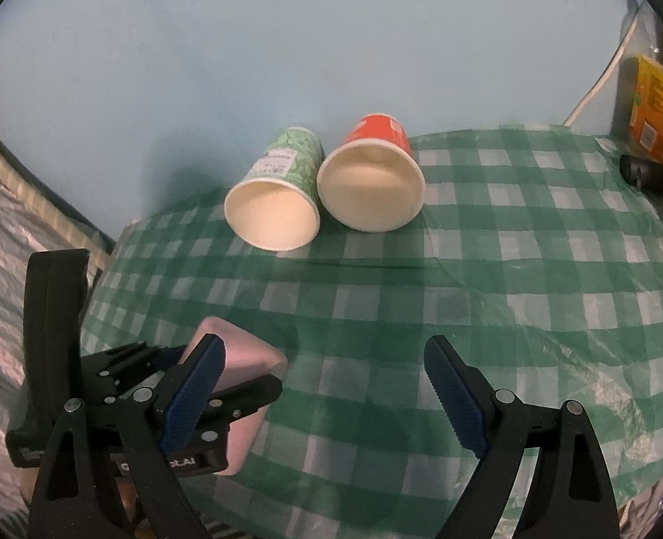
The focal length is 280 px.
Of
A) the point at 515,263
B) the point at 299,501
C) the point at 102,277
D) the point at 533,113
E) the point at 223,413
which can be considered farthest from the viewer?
the point at 102,277

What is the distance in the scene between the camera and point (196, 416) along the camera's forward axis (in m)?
0.08

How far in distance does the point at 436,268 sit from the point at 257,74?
267mm

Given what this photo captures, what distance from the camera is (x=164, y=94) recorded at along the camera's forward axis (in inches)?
9.78

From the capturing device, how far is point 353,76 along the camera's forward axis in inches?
9.39

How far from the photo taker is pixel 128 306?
12.67 inches

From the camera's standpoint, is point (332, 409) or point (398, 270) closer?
point (332, 409)

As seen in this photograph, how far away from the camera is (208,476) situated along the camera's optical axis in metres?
0.17

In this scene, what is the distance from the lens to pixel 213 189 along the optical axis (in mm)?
393

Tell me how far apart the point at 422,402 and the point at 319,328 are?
0.10 meters

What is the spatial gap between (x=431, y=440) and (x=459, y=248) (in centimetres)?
14.7

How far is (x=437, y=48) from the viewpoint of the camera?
19.6 cm

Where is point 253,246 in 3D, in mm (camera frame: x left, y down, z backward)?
(84, -25, -291)

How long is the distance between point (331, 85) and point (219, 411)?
30.3cm

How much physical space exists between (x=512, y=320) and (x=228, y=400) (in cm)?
18.8

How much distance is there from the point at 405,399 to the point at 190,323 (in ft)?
0.73

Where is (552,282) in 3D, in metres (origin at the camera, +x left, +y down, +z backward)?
(-0.171, 0.010, -0.164)

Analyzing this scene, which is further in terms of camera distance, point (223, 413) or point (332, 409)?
point (332, 409)

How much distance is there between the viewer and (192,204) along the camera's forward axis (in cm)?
39.7

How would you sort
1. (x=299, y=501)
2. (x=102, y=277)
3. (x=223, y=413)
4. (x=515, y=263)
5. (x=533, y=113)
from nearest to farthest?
1. (x=223, y=413)
2. (x=299, y=501)
3. (x=515, y=263)
4. (x=533, y=113)
5. (x=102, y=277)

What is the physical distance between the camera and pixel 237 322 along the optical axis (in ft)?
0.80

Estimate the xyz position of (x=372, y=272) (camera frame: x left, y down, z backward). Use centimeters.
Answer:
(-3.4, 0.3, -22.5)

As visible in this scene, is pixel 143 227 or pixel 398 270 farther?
pixel 143 227
